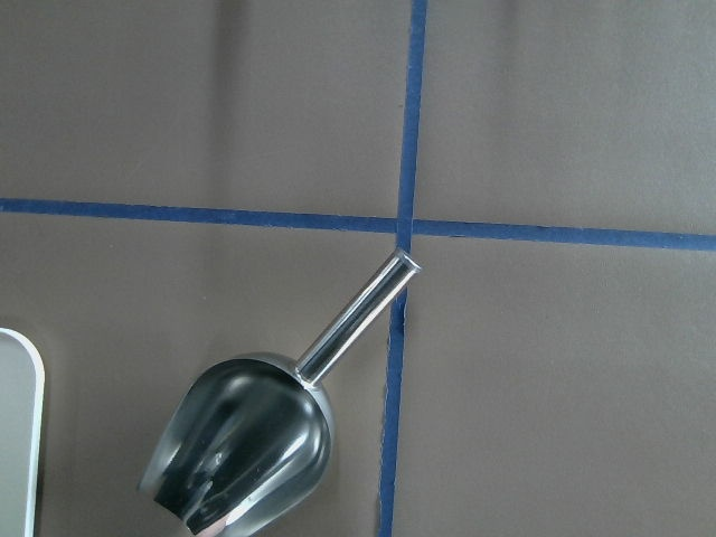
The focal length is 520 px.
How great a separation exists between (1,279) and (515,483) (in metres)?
0.383

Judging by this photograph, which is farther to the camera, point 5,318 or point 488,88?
point 5,318

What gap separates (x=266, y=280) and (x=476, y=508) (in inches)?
8.06

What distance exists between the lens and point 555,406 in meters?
0.335

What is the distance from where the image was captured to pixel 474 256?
341mm

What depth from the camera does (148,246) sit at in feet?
1.184

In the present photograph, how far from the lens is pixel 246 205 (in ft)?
1.164

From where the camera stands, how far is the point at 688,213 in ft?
1.079

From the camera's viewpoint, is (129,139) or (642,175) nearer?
(642,175)

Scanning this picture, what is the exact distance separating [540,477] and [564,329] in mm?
97

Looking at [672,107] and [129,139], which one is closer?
[672,107]

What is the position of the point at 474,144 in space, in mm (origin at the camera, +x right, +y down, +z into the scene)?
(76, -80, 341)

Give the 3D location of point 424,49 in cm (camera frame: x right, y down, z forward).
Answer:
(4.3, -14.5, 34.5)

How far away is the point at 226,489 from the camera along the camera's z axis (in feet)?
1.058

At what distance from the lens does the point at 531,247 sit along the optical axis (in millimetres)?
337

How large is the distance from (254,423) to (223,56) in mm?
247

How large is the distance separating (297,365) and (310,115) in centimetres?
16.7

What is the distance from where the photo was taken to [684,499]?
328 mm

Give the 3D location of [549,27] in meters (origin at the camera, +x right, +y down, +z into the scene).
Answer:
(0.125, -0.157, 0.338)

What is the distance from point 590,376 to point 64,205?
378mm

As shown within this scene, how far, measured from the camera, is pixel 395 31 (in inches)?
13.66
